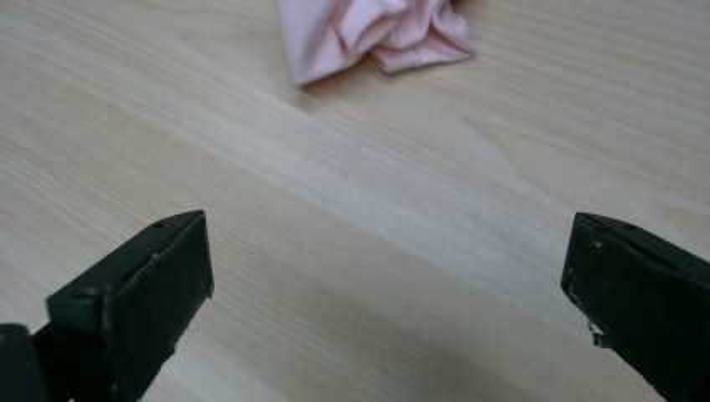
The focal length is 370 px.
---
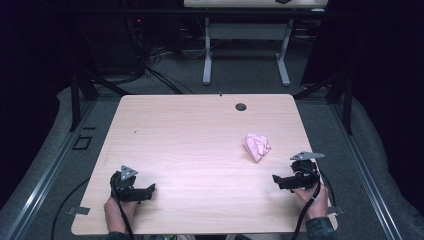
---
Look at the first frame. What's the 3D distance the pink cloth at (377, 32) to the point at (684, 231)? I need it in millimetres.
150 millimeters

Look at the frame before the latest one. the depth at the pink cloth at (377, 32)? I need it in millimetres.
167 millimeters

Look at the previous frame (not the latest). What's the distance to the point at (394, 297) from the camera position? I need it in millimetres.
136 millimeters

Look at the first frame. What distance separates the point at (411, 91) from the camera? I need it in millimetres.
175 millimeters

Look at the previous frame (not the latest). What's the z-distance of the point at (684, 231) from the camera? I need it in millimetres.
141 millimeters

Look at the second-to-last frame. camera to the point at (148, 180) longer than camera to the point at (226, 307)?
Yep

